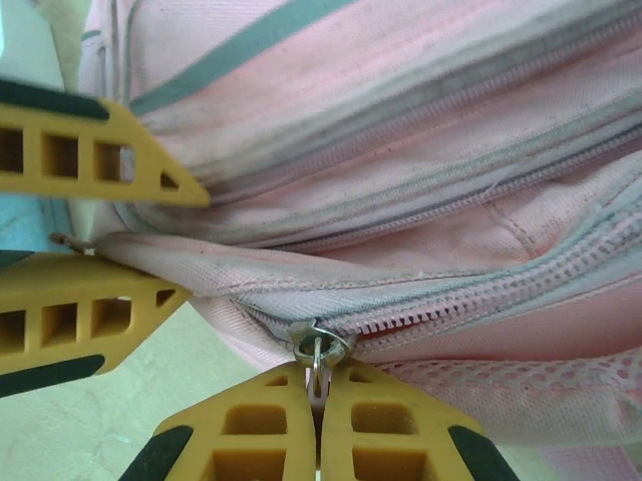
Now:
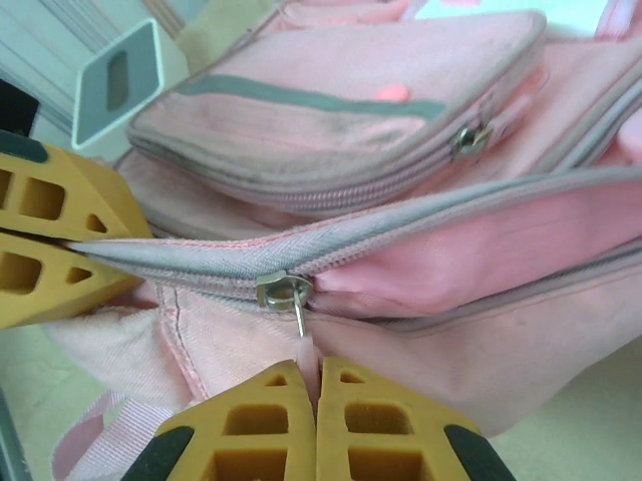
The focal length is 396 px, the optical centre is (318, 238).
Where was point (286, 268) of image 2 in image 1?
moved
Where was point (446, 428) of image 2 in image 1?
on the gripper
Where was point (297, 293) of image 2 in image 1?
moved
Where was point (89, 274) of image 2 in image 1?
moved
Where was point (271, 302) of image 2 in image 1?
moved
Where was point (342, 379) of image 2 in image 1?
on the gripper
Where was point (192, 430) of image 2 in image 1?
on the gripper
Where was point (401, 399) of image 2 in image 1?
on the gripper
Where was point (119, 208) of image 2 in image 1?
moved
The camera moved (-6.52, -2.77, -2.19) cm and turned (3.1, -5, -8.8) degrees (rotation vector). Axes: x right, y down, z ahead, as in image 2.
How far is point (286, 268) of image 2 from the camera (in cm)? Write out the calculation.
Same point in image 1: it moved, so can't triangulate
Depth by eye ≈ 8.6 cm
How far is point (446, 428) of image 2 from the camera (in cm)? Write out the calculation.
Same point in image 1: it moves with the camera, so can't triangulate
Depth by eye ≈ 6.3 cm
